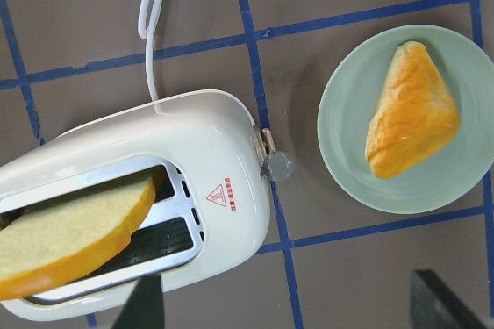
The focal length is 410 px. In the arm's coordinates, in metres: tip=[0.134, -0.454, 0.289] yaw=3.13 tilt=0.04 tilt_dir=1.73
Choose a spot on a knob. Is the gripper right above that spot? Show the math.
Knob: pixel (278, 166)
Where the gripper would land: (268, 182)
Offset right in the image ≈ 0.008 m
Offset up in the image ≈ 0.012 m
Image right, in the arm's axes = (cos(yaw), sin(yaw)) = (cos(3.13), sin(3.13)) = (-1.000, 0.012)
Image up, in the arm's axes = (-sin(yaw), cos(yaw)) = (-0.012, -1.000)
Move = offset right × image right + offset up × image up = 0.008 × (-1.000, 0.012) + 0.012 × (-0.012, -1.000) = (-0.008, -0.012) m
Goal = tip + move = (0.134, -0.454) + (-0.008, -0.012) = (0.126, -0.466) m
Length of the move = √((-0.008)² + (-0.012)²) = 0.014 m
Lined up (within 0.02 m)? 0.014 < 0.02, so yes
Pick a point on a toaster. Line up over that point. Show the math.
Toaster: pixel (209, 151)
Where the gripper would land: (268, 182)
Offset right in the image ≈ -0.042 m
Offset up in the image ≈ 0.030 m
Image right, in the arm's axes = (cos(yaw), sin(yaw)) = (cos(3.13), sin(3.13)) = (-1.000, 0.012)
Image up, in the arm's axes = (-sin(yaw), cos(yaw)) = (-0.012, -1.000)
Move = offset right × image right + offset up × image up = -0.042 × (-1.000, 0.012) + 0.030 × (-0.012, -1.000) = (0.042, -0.031) m
Goal = tip + move = (0.134, -0.454) + (0.042, -0.031) = (0.176, -0.485) m
Length of the move = √(0.042² + (-0.031)²) = 0.052 m
Lined up before the move (within 0.02 m)? 0.052 ≥ 0.02, so no
